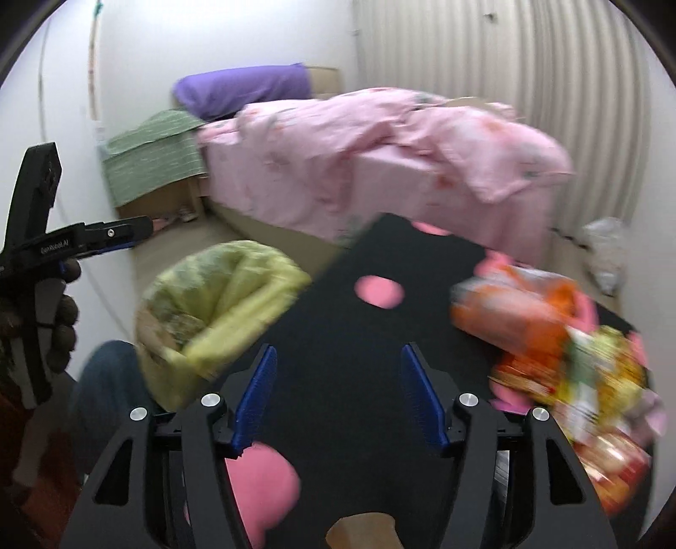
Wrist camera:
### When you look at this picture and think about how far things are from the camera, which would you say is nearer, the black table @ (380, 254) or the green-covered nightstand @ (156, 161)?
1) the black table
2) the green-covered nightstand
1

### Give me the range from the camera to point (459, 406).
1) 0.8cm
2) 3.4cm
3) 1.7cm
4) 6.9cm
4

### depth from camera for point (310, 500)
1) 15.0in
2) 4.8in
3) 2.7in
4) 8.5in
2

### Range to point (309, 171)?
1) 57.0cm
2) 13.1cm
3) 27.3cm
1

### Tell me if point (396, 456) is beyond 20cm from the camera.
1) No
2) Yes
1

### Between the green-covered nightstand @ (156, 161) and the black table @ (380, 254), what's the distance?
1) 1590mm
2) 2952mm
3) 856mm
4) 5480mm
1

